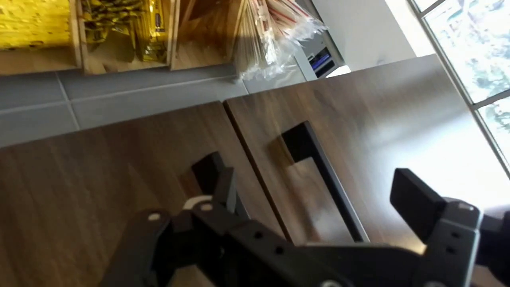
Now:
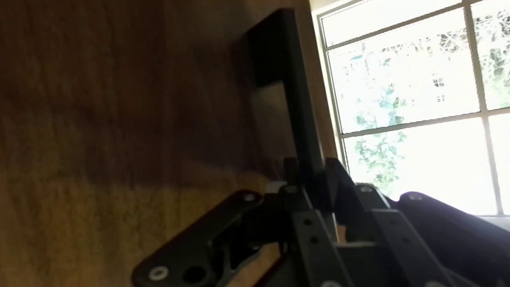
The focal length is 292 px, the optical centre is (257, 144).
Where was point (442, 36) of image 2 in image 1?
out of view
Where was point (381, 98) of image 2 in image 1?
[505, 48]
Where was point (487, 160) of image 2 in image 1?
out of view
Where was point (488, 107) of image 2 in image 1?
out of view
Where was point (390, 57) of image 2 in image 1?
out of view
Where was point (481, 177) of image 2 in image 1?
out of view
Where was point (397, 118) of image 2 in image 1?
out of view
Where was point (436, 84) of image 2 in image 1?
out of view
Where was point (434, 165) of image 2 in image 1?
out of view
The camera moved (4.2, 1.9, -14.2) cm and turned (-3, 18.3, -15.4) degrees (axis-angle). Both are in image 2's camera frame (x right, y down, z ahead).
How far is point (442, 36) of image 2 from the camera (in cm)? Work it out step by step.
Match in image 1: out of view, so can't triangulate
Depth by eye ≈ 227.0 cm
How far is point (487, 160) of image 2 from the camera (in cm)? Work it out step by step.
Match in image 1: out of view, so can't triangulate
Depth by eye ≈ 222.1 cm
